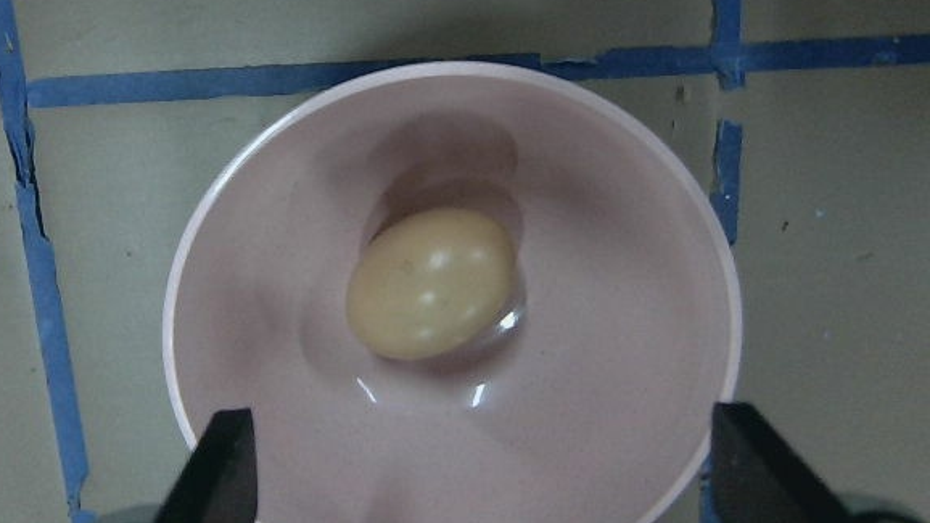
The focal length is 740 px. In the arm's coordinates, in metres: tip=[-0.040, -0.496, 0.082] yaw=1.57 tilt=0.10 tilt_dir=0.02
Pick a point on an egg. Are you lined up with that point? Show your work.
Egg: pixel (435, 280)
Spot straight below the gripper: (460, 308)
Gap right in the image: about -0.007 m
Gap up in the image: about 0.008 m
Image right, in the arm's axes = (cos(yaw), sin(yaw)) = (cos(1.57), sin(1.57)) = (0.001, 1.000)
Image up, in the arm's axes = (-sin(yaw), cos(yaw)) = (-1.000, 0.001)
Move = gap right * image right + gap up * image up = -0.007 * (0.001, 1.000) + 0.008 * (-1.000, 0.001) = (-0.008, -0.007) m
Target = tip + move = (-0.040, -0.496) + (-0.008, -0.007) = (-0.048, -0.503) m
Distance to move = sqrt((-0.008)^2 + (-0.007)^2) = 0.011 m
Lined up (within 0.02 m)? 0.011 < 0.02, so yes
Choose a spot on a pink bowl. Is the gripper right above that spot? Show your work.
Pink bowl: pixel (560, 433)
Spot straight below the gripper: (460, 308)
Gap right in the image: about 0.031 m
Gap up in the image: about -0.041 m
Image right, in the arm's axes = (cos(yaw), sin(yaw)) = (cos(1.57), sin(1.57)) = (0.001, 1.000)
Image up, in the arm's axes = (-sin(yaw), cos(yaw)) = (-1.000, 0.001)
Move = gap right * image right + gap up * image up = 0.031 * (0.001, 1.000) + (-0.041) * (-1.000, 0.001) = (0.041, 0.031) m
Target = tip + move = (-0.040, -0.496) + (0.041, 0.031) = (0.001, -0.465) m
Distance to move = sqrt(0.041^2 + 0.031^2) = 0.051 m
Lined up (within 0.02 m)? 0.051 >= 0.02, so no
